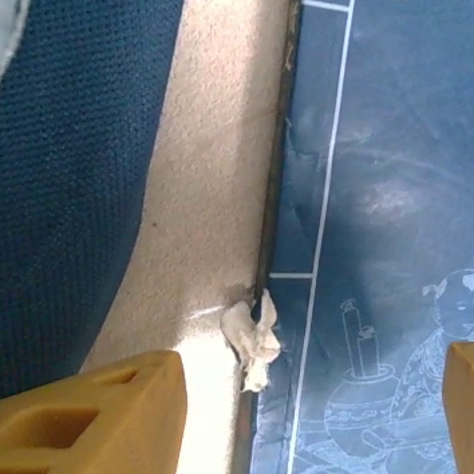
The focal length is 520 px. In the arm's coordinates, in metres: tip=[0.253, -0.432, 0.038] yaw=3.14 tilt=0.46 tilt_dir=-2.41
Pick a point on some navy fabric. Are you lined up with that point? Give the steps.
Navy fabric: pixel (6, 261)
Spot straight below the gripper: (286, 335)
Offset right in the picture ≈ -0.048 m
Offset up in the picture ≈ 0.022 m
Picture right, in the arm's axes = (cos(yaw), sin(yaw)) = (cos(3.14), sin(3.14)) = (-1.000, 0.002)
Picture up, in the arm's axes = (-sin(yaw), cos(yaw)) = (-0.002, -1.000)
Move = offset right × picture right + offset up × picture up = -0.048 × (-1.000, 0.002) + 0.022 × (-0.002, -1.000) = (0.048, -0.022) m
New position = tip + move = (0.253, -0.432) + (0.048, -0.022) = (0.301, -0.454) m
Length of the move = √(0.048² + (-0.022)²) = 0.053 m
Lined up (within 0.02 m)? 0.053 ≥ 0.02, so no
